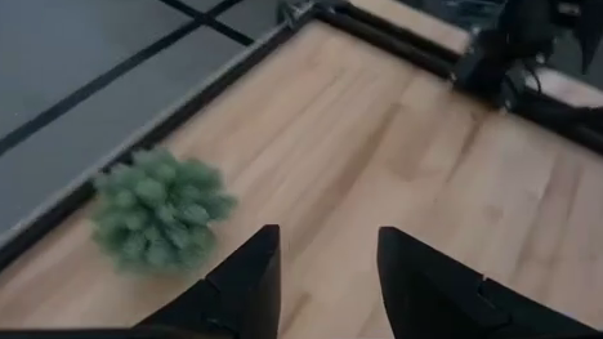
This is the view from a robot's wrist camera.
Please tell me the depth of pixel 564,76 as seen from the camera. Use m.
0.875
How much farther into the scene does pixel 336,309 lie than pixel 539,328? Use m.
0.451
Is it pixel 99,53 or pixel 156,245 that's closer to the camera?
pixel 156,245
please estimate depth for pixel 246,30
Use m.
2.324
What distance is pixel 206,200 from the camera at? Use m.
0.455
